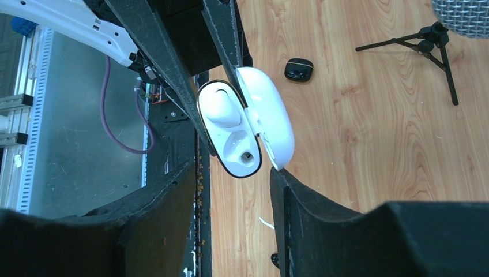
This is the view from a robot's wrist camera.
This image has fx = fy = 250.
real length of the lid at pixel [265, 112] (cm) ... 5
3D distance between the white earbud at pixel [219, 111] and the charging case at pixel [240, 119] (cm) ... 1
